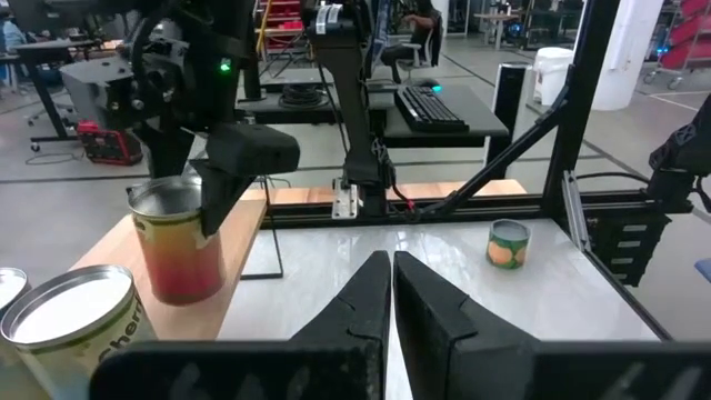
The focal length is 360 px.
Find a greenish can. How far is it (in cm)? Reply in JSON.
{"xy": [509, 233], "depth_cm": 58.5}
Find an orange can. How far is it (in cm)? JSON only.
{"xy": [181, 253], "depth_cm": 30.9}
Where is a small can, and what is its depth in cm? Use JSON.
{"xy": [78, 318], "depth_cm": 20.7}
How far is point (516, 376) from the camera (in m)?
0.04
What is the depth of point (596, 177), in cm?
83.5
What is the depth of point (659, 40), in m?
4.39
